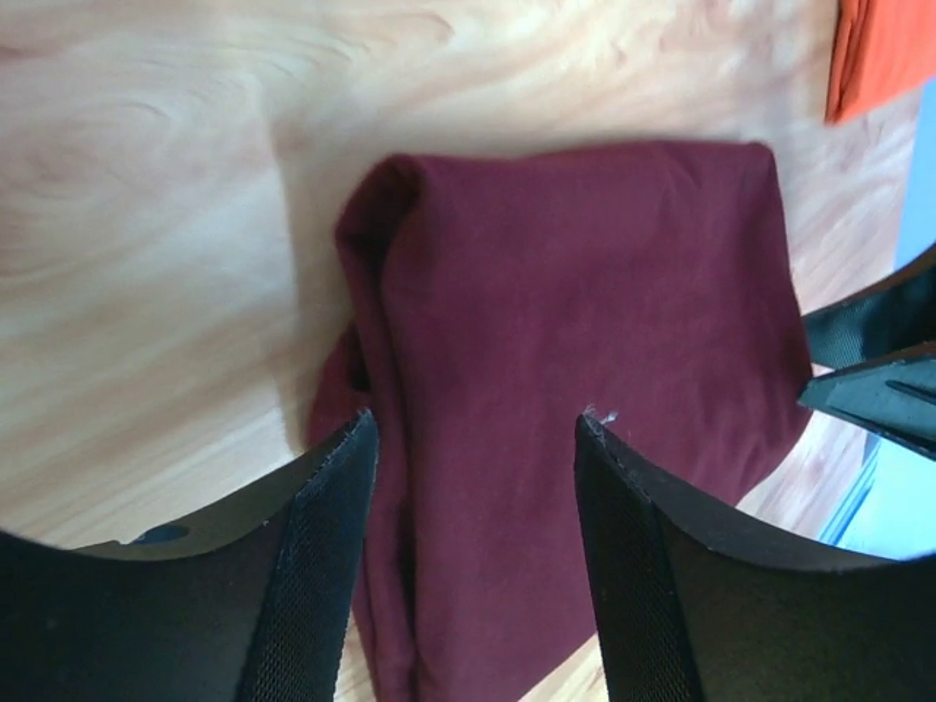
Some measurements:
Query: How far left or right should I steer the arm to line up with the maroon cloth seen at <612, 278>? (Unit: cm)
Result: 5.1 right
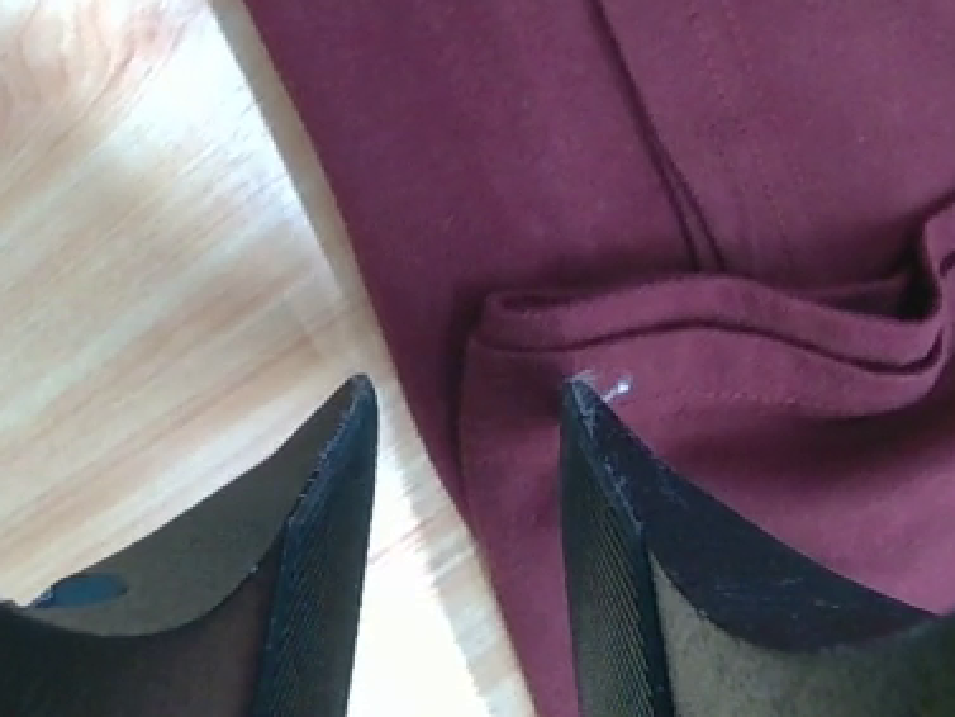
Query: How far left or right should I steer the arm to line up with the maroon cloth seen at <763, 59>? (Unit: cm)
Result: 5.1 right
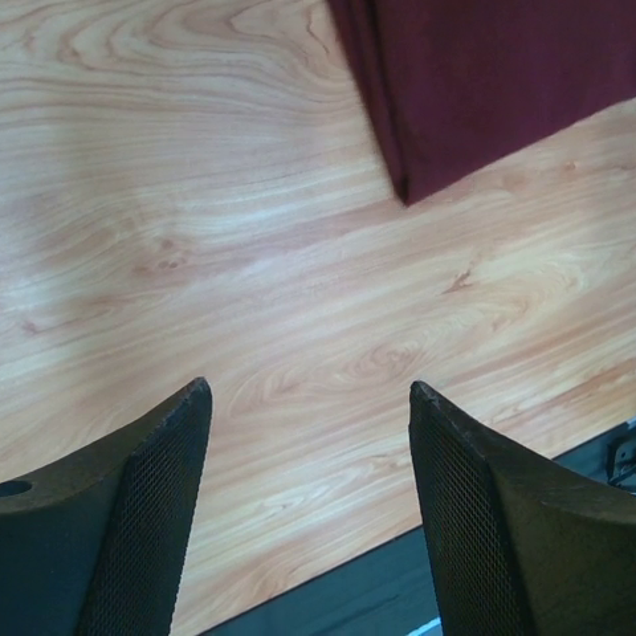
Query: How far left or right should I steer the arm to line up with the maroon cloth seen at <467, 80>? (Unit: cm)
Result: 8.8 right
